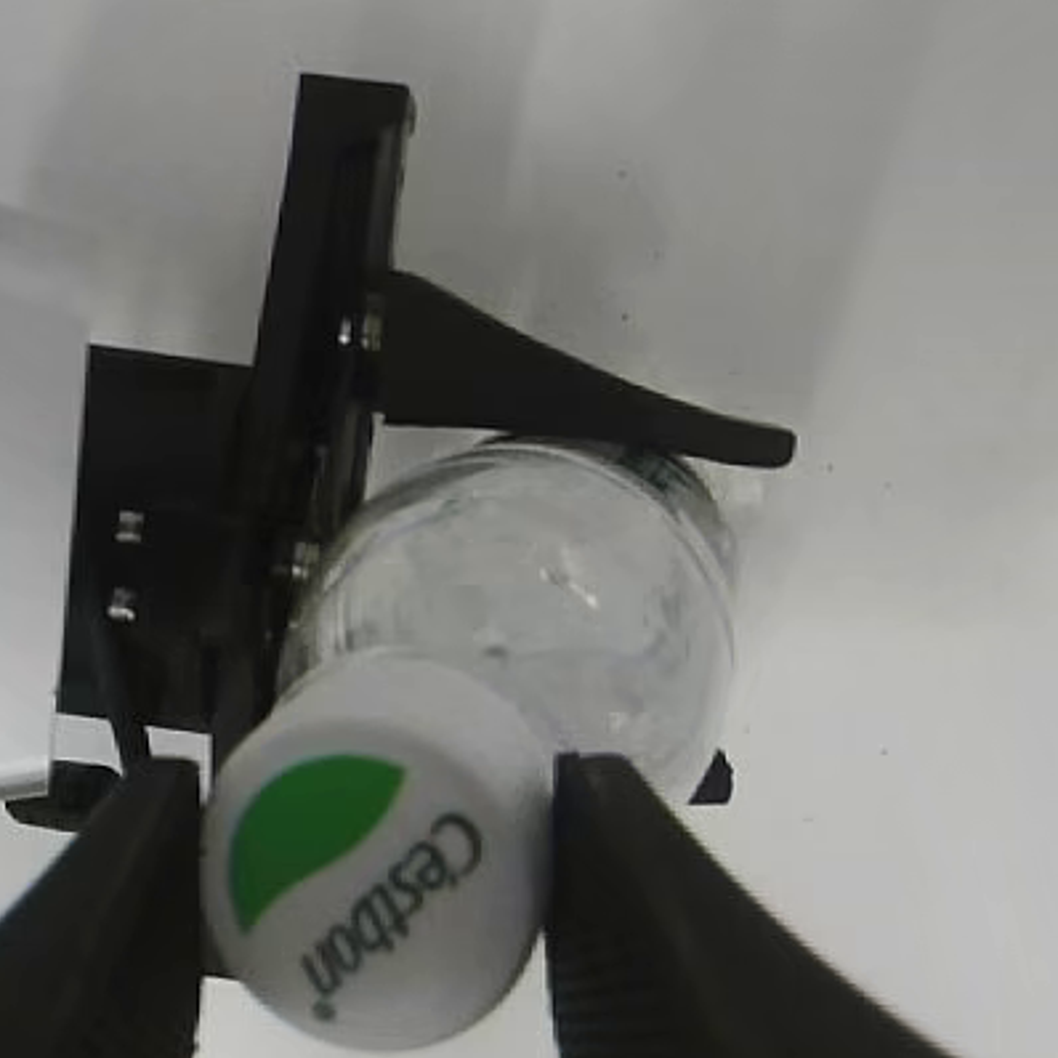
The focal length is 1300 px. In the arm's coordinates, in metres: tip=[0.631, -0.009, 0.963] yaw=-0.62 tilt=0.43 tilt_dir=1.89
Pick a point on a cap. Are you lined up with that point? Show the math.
Cap: at (376, 891)
Where the gripper would land: (382, 851)
Gap right in the picture ≈ 0.003 m
Gap up in the picture ≈ 0.000 m
Picture right, in the arm's axes = (cos(yaw), sin(yaw)) = (cos(-0.62), sin(-0.62)) = (0.814, -0.581)
Picture up, in the arm's axes = (-sin(yaw), cos(yaw)) = (0.581, 0.814)
Move = gap right * picture right + gap up * picture up = 0.003 * (0.814, -0.581) + 0.000 * (0.581, 0.814) = (0.002, -0.002) m
New position = tip + move = (0.631, -0.009) + (0.002, -0.002) = (0.633, -0.011) m
Length of the move = sqrt(0.002^2 + (-0.002)^2) = 0.003 m
Lined up (within 0.02 m)? 0.003 < 0.02, so yes
